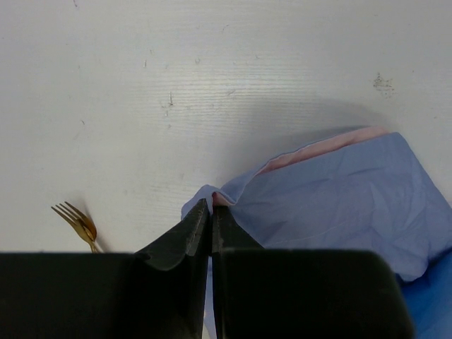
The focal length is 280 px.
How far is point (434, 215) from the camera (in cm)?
24.4
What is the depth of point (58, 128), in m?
0.283
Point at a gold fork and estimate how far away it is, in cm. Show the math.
Pixel: (80, 222)
Opposite edges: (74, 230), (87, 217)
Apparent size = √((87 - 74)² + (230 - 217)²) = 18 px
Real size ≈ 2.1 cm
Depth = focal length · real size / apparent size = 280 · 2.1 / 18 = 32.7 cm
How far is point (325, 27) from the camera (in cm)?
23.2
